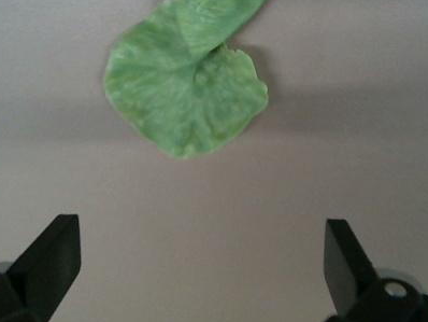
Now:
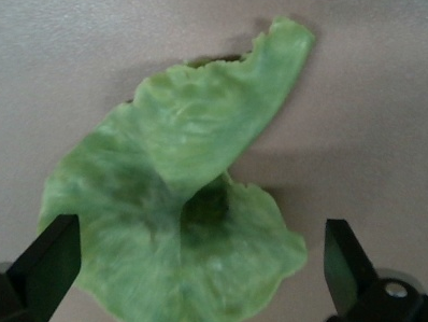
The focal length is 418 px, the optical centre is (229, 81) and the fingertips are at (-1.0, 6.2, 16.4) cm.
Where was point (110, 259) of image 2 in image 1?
[147, 102]
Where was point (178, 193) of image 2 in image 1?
[196, 53]
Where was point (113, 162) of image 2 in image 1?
[154, 39]
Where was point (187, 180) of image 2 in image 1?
[202, 45]
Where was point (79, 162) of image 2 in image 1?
[133, 37]
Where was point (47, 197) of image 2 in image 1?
[112, 58]
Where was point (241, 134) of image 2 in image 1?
[235, 20]
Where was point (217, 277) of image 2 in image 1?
[213, 114]
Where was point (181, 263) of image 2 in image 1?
[191, 104]
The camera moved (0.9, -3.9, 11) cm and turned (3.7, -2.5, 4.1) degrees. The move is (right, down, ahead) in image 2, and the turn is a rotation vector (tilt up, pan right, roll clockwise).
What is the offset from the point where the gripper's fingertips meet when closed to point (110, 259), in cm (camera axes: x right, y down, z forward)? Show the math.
Same point in image 1: (147, 102)
Lens distortion: small
Without the rotation = (147, 102) rotated by (-3.7, 2.5, -4.1) degrees = (168, 134)
Disparity in y = 134 - 259 = -125 px
Pixels from centre = 134 - 81 = 53 px
Depth = (focal length · move down - pixels from centre · move ahead) / disparity = (418 · (-3.9) - 53 · 11) / (-125) = (-1630.2 - 583) / (-125) = -2213.2 / (-125) = 17.7 cm
Right of the camera = (x - centre x) · depth / focal length = (110 - 229) · 17.7 / 418 = -5.0 cm
Down from the camera = (y - centre y) · depth / focal length = (259 - 81) · 17.7 / 418 = 7.5 cm
From the fingertips = (right, down, depth) - fingertips = (-5.0, 7.5, 17.7) - (-1.0, 6.2, 16.4) = (-4.0, 1.3, 1.3) cm
Between the fingers? maybe
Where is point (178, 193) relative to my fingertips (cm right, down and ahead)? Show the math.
Same point in image 1: (196, 53)
Lens distortion: small
Without the rotation = (196, 53) rotated by (-3.7, 2.5, -4.1) degrees = (213, 82)
Disparity in y = 82 - 193 = -111 px
Pixels from centre = 82 - 81 = 1 px
Depth = (focal length · move down - pixels from centre · move ahead) / disparity = (418 · (-3.9) - 1 · 11) / (-111) = (-1630.2 - 11) / (-111) = -1641.2 / (-111) = 14.8 cm
Right of the camera = (x - centre x) · depth / focal length = (178 - 229) · 14.8 / 418 = -1.8 cm
Down from the camera = (y - centre y) · depth / focal length = (193 - 81) · 14.8 / 418 = 4.0 cm
From the fingertips = (right, down, depth) - fingertips = (-1.8, 4.0, 14.8) - (-1.0, 6.2, 16.4) = (-0.8, -2.2, -1.6) cm
Between the fingers? no
